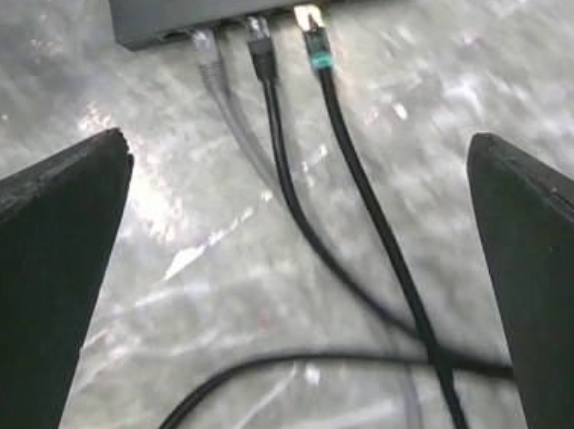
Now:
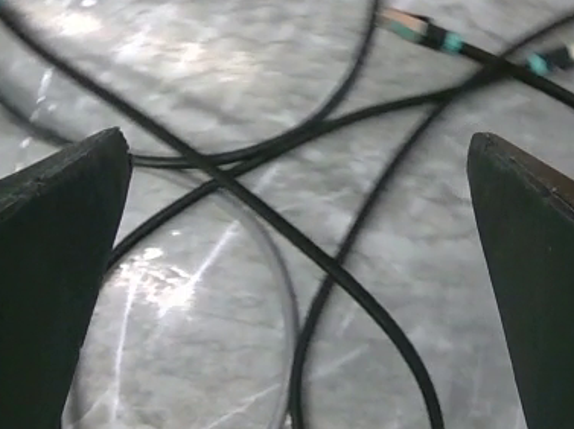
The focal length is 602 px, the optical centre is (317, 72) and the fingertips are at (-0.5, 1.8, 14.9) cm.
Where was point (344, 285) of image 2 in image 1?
out of view
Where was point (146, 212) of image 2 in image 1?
[330, 337]
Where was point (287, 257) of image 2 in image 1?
out of view
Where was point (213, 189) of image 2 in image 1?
[402, 361]
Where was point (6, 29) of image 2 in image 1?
[319, 87]
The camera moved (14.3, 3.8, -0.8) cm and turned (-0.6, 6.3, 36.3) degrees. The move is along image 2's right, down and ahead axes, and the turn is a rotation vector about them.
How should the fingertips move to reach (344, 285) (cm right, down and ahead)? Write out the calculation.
Match in image 1: out of view, so can't triangulate
Depth by eye ≈ 28.5 cm
Right of the camera = (x - centre x) × depth / focal length = (344 - 317) × 28.5 / 602 = 1.3 cm
Down from the camera = (y - centre y) × depth / focal length = (285 - 72) × 28.5 / 602 = 10.1 cm
Offset = (right, down, depth) - fingertips = (1.3, 10.1, 28.5) - (-0.5, 1.8, 14.9) = (1.8, 8.3, 13.6) cm
Is that point where the fingertips would close? no
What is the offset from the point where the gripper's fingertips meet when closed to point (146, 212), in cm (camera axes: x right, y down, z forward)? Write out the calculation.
Match in image 1: (330, 337)
Lens distortion: small
With the camera's turn undone = (330, 337) rotated by (0.6, -6.3, -36.3) degrees = (419, 289)
Shift in x = 419 - 146 = 273 px
Pixels from centre = 419 - 317 = 102 px
Depth = (focal length × move right - pixels from centre × move ahead) / shift = (602 × 14.3 - 102 × (-0.8)) / 273 = (8608.6 - (-81.6)) / 273 = 8690.2 / 273 = 31.8 cm
Right of the camera = (x - centre x) × depth / focal length = (146 - 317) × 31.8 / 602 = -9.0 cm
Down from the camera = (y - centre y) × depth / focal length = (212 - 72) × 31.8 / 602 = 7.4 cm
Offset = (right, down, depth) - fingertips = (-9.0, 7.4, 31.8) - (-0.5, 1.8, 14.9) = (-8.5, 5.6, 16.9) cm
Is that point where the fingertips would close? no
